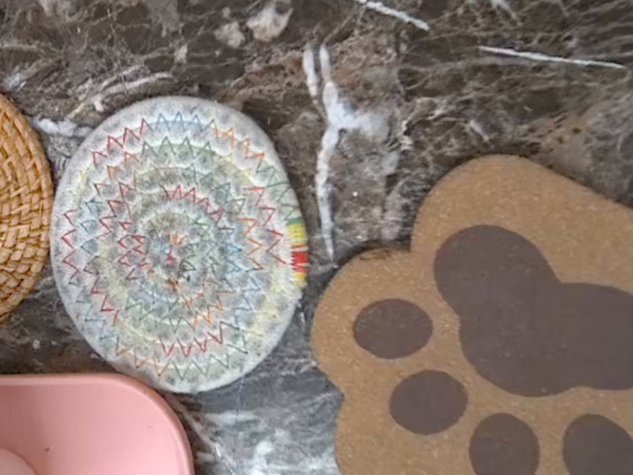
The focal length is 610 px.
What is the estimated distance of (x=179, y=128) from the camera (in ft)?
0.74

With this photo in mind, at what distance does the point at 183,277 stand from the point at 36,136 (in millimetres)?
86

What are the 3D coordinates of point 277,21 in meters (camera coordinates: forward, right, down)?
(0.226, -0.016, -0.073)

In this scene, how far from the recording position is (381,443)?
0.758ft

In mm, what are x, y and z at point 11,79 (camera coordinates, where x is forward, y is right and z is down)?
(237, -130, -64)

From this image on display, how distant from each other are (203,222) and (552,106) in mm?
118

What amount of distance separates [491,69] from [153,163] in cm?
11.8

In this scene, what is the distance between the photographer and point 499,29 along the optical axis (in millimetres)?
220

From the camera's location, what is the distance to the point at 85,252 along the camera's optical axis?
234 millimetres

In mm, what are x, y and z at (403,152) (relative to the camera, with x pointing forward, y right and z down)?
(227, 27, -28)

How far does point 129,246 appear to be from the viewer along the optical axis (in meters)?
0.23

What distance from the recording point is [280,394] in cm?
24.0

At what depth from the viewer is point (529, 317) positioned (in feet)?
0.73

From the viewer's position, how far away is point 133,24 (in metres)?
0.23

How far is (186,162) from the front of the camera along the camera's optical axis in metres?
0.23

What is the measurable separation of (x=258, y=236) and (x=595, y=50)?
0.12 meters

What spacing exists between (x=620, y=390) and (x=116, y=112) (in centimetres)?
18.9
